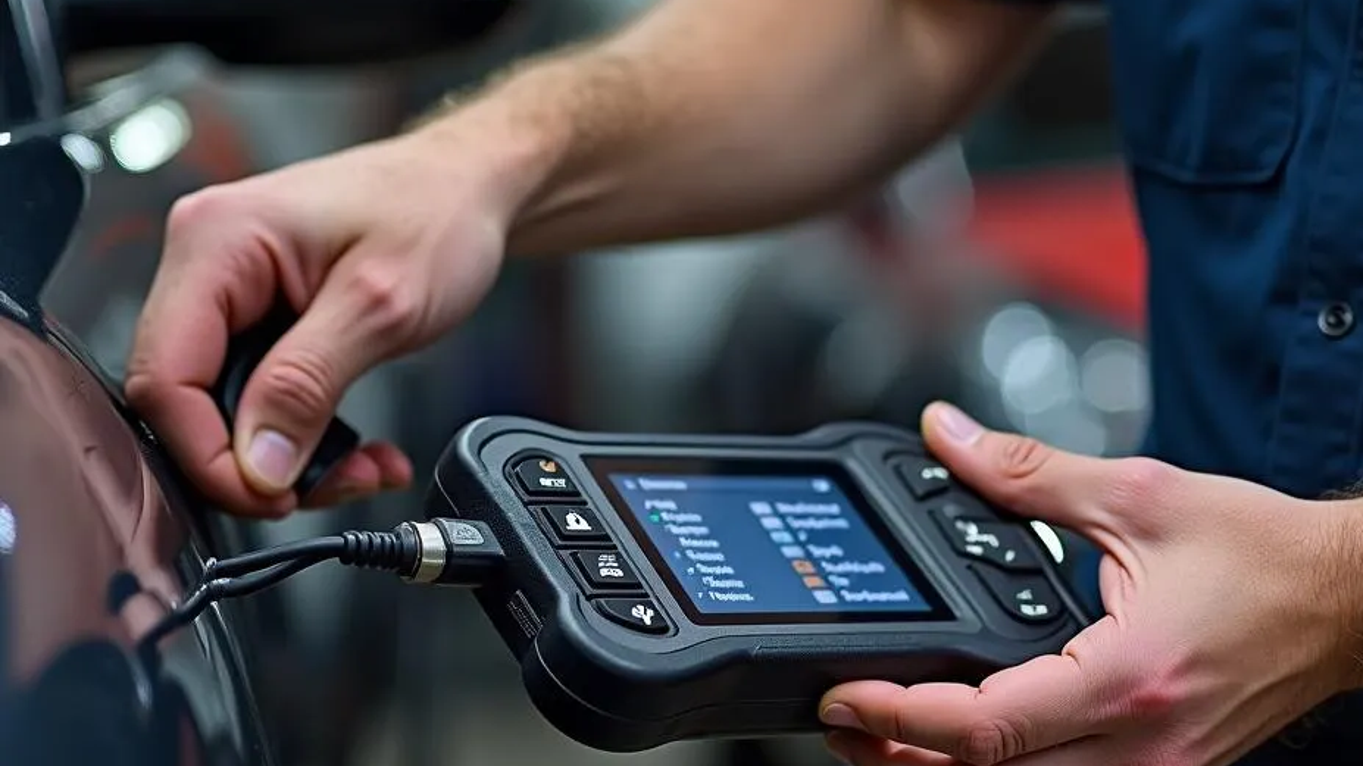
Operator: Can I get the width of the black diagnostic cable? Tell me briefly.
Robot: 10 mm or so.
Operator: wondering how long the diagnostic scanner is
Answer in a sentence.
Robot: That's around 211 mm.
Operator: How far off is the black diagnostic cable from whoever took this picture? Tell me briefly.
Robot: About 1060 mm.
